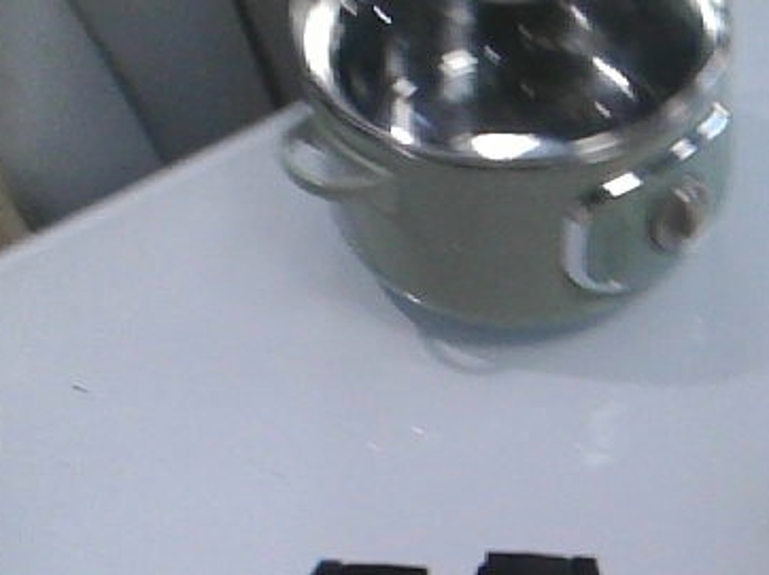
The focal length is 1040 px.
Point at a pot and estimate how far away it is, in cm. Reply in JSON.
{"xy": [540, 217], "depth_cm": 53.8}
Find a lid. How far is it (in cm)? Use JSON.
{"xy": [470, 47], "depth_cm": 57.5}
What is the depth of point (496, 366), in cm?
61.8
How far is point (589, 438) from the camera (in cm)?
58.3
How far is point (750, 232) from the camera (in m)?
0.67
